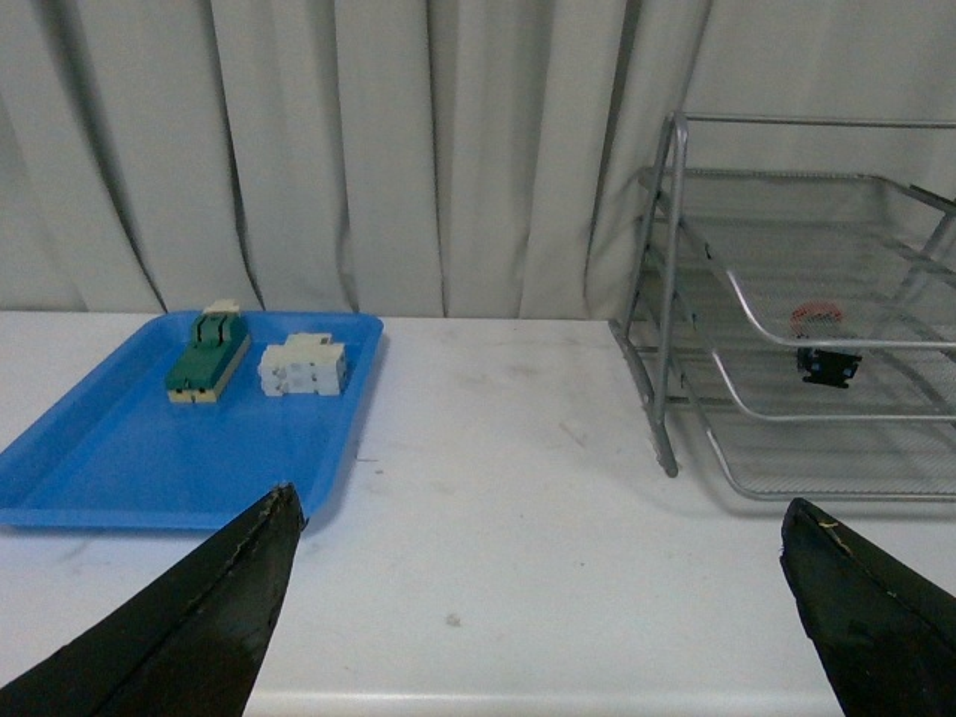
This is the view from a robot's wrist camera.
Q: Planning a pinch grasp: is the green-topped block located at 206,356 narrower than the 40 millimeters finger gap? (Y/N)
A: N
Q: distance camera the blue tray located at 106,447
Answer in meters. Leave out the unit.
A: 0.515
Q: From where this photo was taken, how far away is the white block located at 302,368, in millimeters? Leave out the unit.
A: 571
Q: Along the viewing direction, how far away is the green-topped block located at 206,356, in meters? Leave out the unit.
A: 0.591
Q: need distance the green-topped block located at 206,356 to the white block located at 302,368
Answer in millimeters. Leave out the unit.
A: 104
